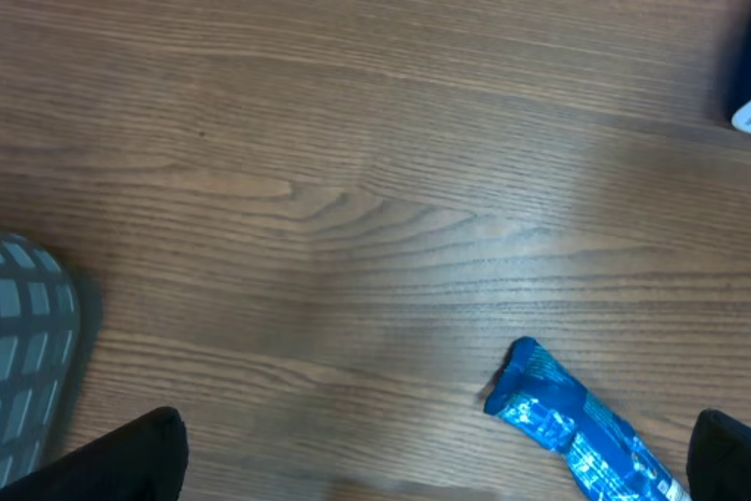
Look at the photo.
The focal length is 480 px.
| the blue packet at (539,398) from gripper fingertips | 23.0 cm |
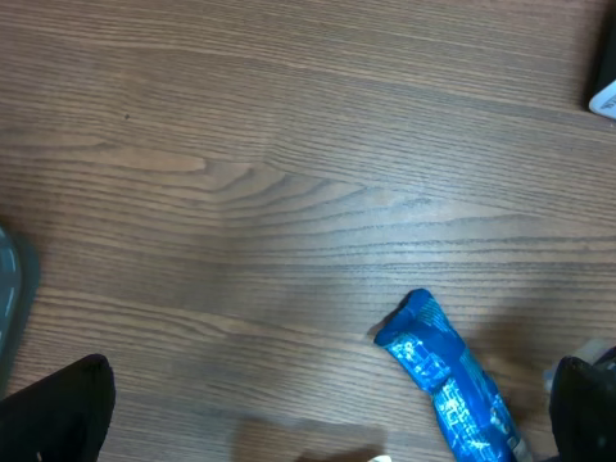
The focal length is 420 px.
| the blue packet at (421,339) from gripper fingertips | 23.2 cm |
